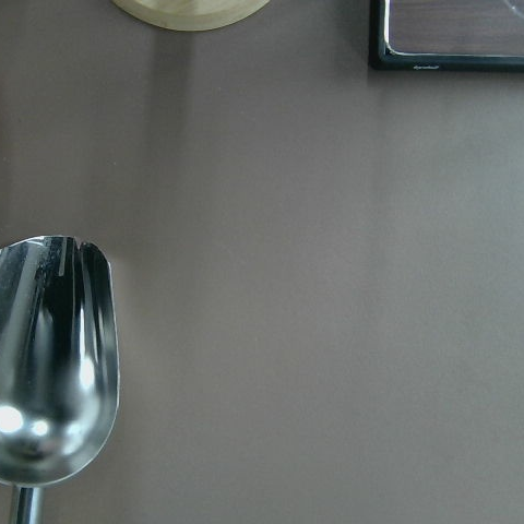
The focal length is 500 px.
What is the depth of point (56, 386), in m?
0.310
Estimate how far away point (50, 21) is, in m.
0.323
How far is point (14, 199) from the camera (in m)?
0.327
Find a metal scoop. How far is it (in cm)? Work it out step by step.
Location: (35, 390)
Edges: (9, 484), (81, 243)
Apparent size = sqrt((81 - 9)^2 + (484 - 243)^2) = 252 px
Physical size: about 14.6 cm
Distance from the camera = focal length * physical size / apparent size = 500 * 14.6 / 252 = 29.0 cm
